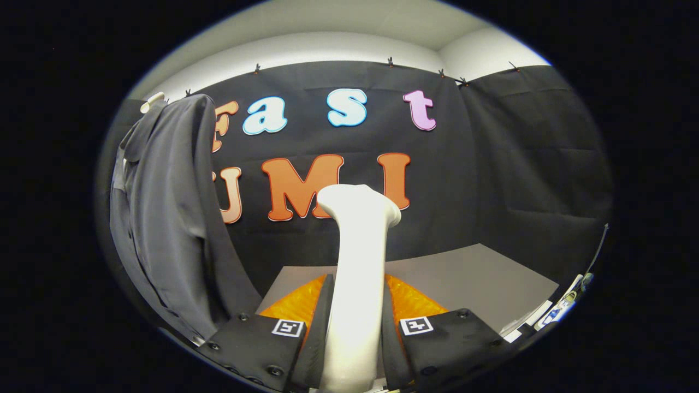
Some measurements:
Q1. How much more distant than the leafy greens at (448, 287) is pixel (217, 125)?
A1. I can't see the leafy greens here.

Q2. Guess how far the black booth wall at (491, 164) is from the lens.
A2. around 83.0 cm

Q3. At which pixel can you see the steamer, and how far away, in cm?
A3. (357, 273), 11.0 cm

Q4. I want to know how far pixel (419, 242) is from the camera.
A4. around 94.4 cm

